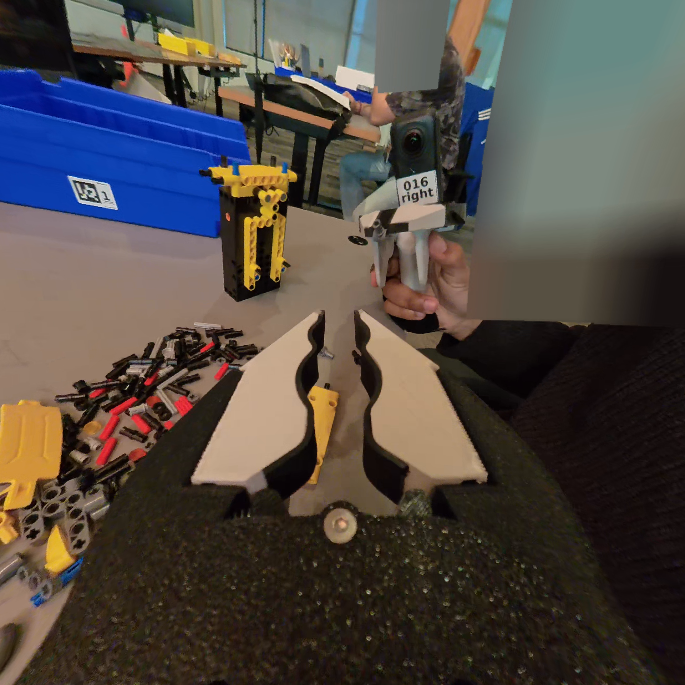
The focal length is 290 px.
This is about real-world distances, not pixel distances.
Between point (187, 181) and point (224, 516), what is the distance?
0.379 metres

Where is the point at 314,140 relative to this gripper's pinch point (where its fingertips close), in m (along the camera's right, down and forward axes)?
(-0.387, -2.740, 3.771)

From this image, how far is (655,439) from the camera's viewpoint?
0.165 metres

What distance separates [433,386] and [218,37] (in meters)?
7.315

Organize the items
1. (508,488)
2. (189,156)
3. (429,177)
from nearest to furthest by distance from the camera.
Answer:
(508,488) → (429,177) → (189,156)

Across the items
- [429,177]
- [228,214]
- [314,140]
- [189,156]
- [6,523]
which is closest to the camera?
[6,523]

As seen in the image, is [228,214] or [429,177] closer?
[228,214]

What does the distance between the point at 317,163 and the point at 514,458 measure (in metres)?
2.645

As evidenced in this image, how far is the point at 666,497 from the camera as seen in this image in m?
0.150

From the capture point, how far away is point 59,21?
1.329 meters

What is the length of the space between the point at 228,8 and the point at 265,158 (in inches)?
139.06

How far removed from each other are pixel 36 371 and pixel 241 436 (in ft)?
0.743

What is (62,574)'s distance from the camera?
0.130 meters

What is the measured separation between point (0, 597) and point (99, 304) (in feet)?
0.682

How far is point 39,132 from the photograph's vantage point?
0.285 meters

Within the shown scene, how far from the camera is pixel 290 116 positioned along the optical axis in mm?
1286

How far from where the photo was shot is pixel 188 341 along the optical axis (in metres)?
0.241

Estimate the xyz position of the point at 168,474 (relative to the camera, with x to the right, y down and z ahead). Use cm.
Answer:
(-3.9, 2.9, 6.4)

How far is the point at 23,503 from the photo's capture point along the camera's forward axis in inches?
5.45

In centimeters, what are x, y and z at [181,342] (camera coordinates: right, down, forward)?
(-13.3, 0.0, 23.8)

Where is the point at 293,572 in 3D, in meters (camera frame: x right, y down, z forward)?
(-0.008, 0.037, 0.046)

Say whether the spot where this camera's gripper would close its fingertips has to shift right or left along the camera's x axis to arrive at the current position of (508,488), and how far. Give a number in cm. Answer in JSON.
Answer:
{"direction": "right", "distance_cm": 3.6}

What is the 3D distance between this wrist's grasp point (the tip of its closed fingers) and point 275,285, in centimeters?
19.8

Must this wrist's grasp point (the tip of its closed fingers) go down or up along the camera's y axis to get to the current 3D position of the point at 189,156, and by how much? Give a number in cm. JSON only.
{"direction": "up", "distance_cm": 18.4}

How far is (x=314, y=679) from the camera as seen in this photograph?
0.037m

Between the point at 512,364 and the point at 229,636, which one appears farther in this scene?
the point at 512,364

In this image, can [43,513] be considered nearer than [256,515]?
No
